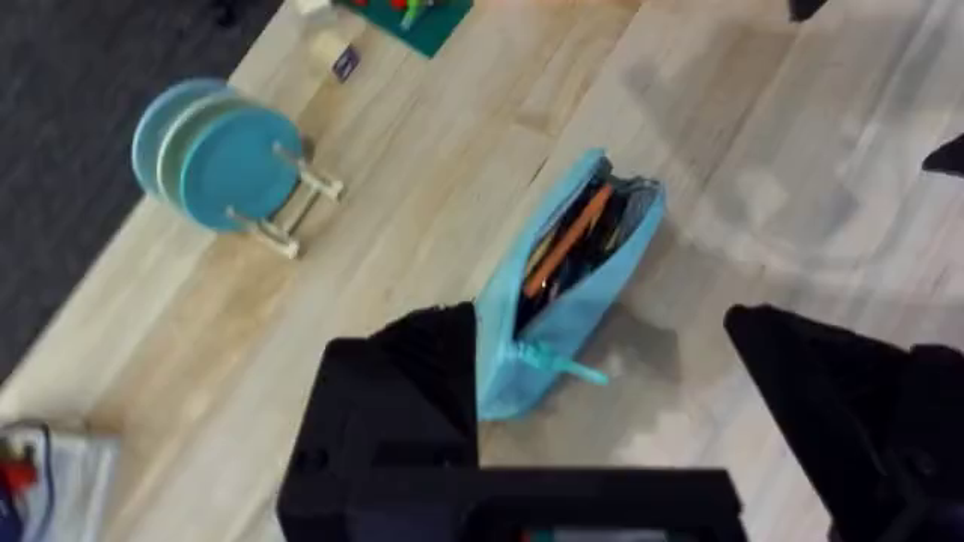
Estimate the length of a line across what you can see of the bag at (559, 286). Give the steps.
True span ≈ 22.2 cm
Edges: (516, 416), (603, 155)
Span in the image = √((603 − 516)² + (416 − 155)²) = 275 px
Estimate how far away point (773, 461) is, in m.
0.44
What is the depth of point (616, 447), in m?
0.46
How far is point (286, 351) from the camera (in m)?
0.49
